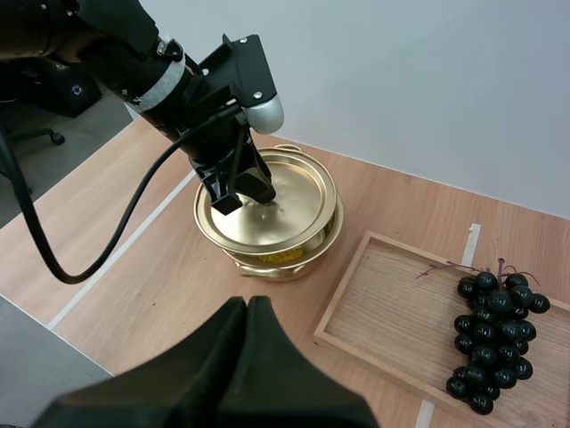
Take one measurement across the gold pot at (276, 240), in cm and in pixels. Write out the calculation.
Real span ≈ 15.5 cm
Opposite edges: (222, 249), (333, 181)
Span in pixels = √((333 − 222)² + (249 − 181)²) = 130 px
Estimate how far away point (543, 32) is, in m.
0.33
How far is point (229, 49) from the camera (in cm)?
29.8
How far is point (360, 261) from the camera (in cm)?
44.9
